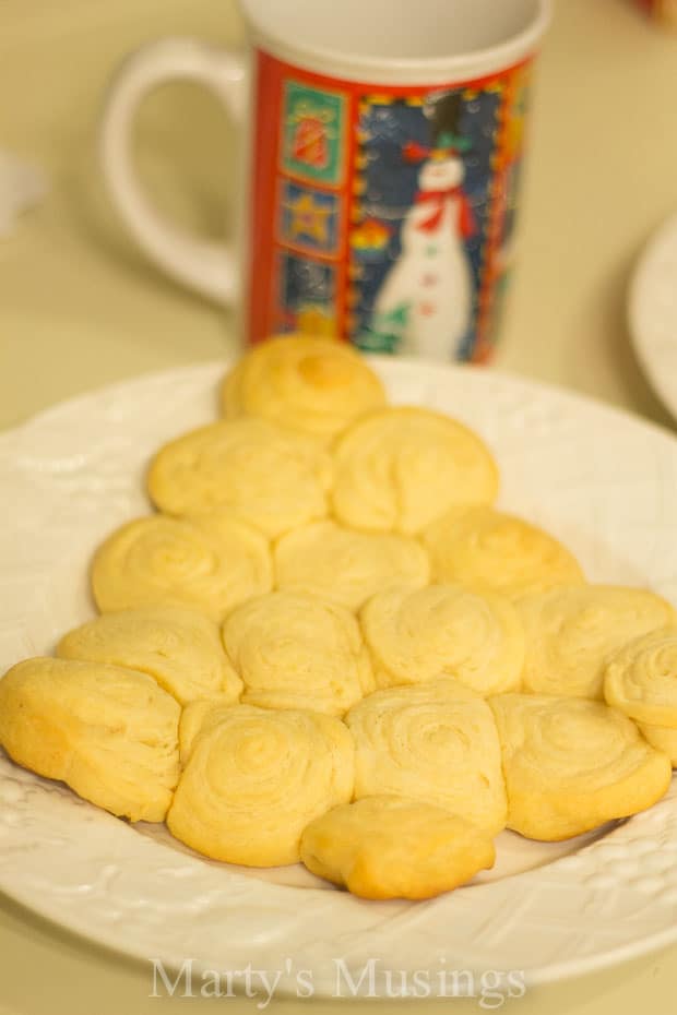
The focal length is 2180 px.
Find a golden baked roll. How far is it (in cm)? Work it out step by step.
Location: (395, 848)
Endpoints: (301, 844), (494, 852)
Span in the image = √((494 − 301)² + (852 − 844)²) = 193 px
Actual span ≈ 4.7 cm
Depth = focal length × actual span ÷ span in the image = 2180 × 4.7 ÷ 193 = 53.1 cm
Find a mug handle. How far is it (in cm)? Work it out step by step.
Location: (120, 165)
Endpoints: (162, 40), (179, 281)
Span in the image = √((179 − 162)² + (281 − 40)²) = 242 px
Actual span ≈ 8.0 cm
Depth = focal length × actual span ÷ span in the image = 2180 × 8.0 ÷ 242 = 72.1 cm
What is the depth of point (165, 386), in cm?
67.4
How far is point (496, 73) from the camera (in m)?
0.67
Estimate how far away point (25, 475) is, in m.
0.64
